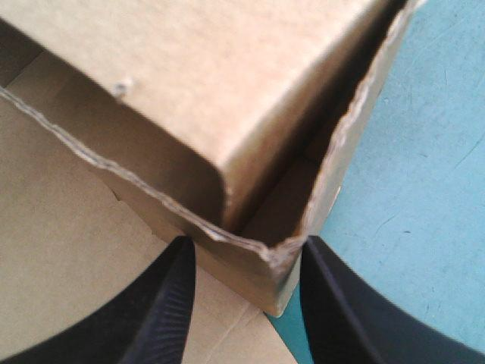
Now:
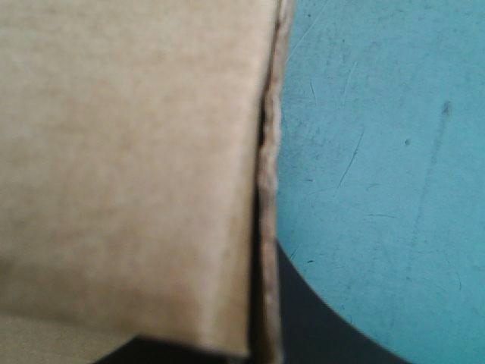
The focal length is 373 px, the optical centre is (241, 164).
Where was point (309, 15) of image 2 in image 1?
[455, 15]
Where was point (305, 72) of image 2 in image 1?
[441, 60]
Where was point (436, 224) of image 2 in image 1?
out of view
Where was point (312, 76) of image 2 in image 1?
[447, 66]
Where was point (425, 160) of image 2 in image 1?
out of view
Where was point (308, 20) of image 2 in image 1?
[454, 19]
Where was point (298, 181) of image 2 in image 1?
[411, 153]
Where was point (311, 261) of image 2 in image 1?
[408, 232]
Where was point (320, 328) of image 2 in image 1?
on the gripper
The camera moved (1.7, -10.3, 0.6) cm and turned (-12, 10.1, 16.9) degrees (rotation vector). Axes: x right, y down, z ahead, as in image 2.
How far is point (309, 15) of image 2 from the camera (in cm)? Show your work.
In image 1: (455, 15)
Lens distortion: small
With the camera's turn undone = (455, 15) rotated by (12, -10.1, -16.9) degrees = (331, -121)
Shift in y = -121 - 15 = -136 px
Pixels from centre = -121 - 164 = -285 px
Depth = (focal length * move down - pixels from centre * move ahead) / shift = (373 * (-10.3) - (-285) * 0.6) / (-136) = (-3841.9 - (-171)) / (-136) = -3670.9 / (-136) = 27.0 cm
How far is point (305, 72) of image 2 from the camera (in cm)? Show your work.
In image 1: (441, 60)
Lens distortion: small
With the camera's turn undone = (441, 60) rotated by (12, -10.1, -16.9) degrees = (328, -67)
Shift in y = -67 - 72 = -139 px
Pixels from centre = -67 - 164 = -231 px
Depth = (focal length * move down - pixels from centre * move ahead) / shift = (373 * (-10.3) - (-231) * 0.6) / (-139) = (-3841.9 - (-138.6)) / (-139) = -3703.3 / (-139) = 26.6 cm
